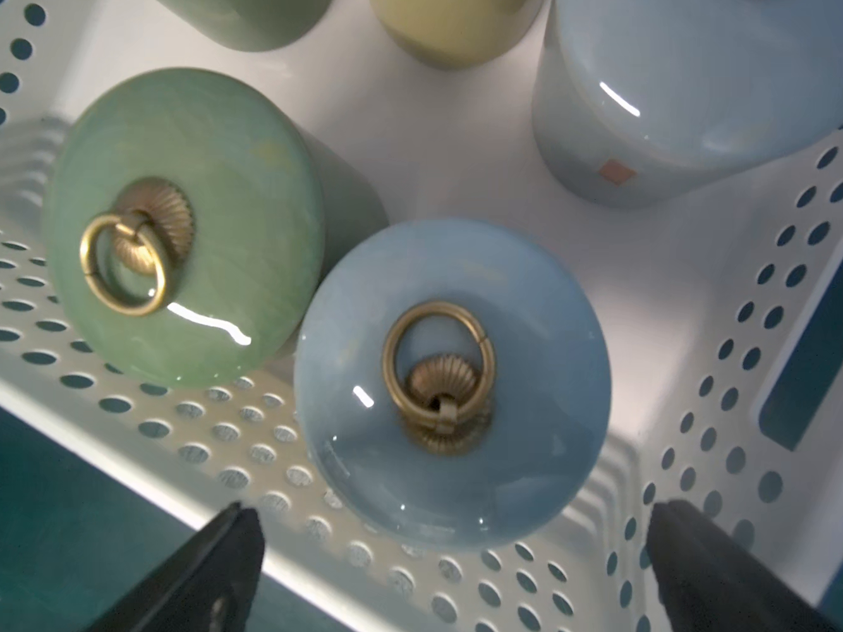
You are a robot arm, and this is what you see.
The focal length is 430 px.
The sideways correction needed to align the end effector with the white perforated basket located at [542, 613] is 0.030 m to the right.
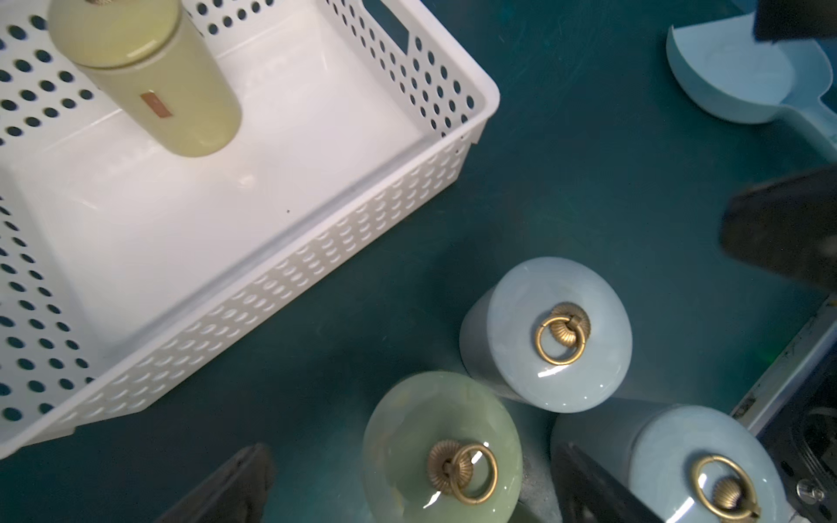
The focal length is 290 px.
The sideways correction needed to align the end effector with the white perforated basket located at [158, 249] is 0.205 m to the left.
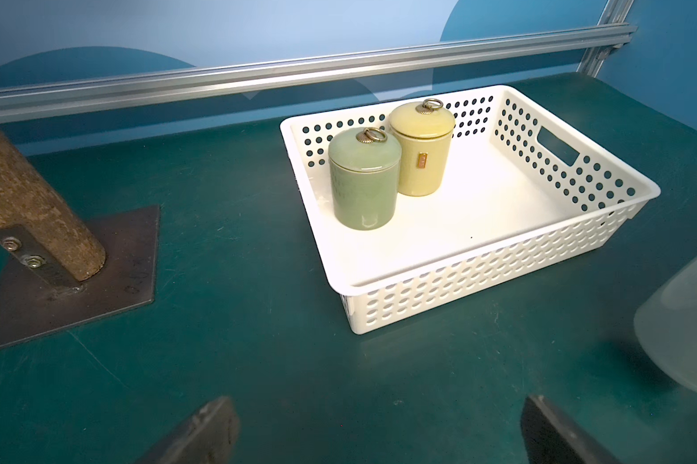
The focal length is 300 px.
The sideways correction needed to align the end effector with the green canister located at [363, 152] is 0.017 m to the left.
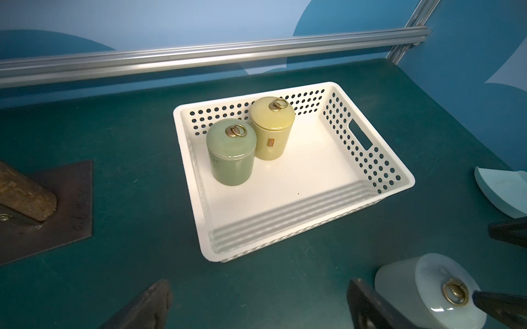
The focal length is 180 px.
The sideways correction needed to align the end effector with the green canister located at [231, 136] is 0.044 m to the left.
